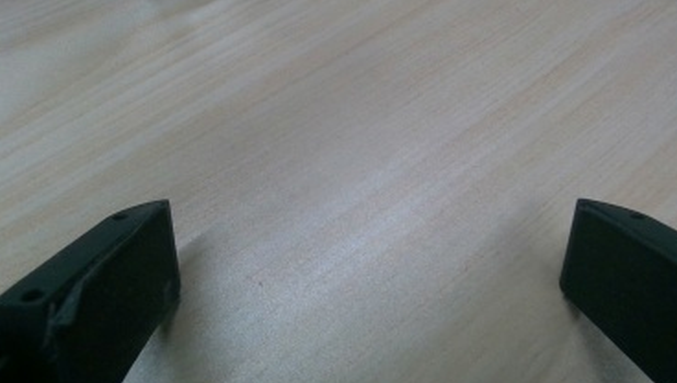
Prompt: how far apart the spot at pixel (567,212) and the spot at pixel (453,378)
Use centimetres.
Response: 5.5 cm.

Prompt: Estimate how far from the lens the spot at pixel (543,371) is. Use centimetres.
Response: 9.2 cm.

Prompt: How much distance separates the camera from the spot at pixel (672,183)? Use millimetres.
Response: 114 mm.

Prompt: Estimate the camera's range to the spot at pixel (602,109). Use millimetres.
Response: 126 mm.

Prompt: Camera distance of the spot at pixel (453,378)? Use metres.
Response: 0.091 m.

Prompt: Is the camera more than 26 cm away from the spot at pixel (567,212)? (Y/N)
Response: N.

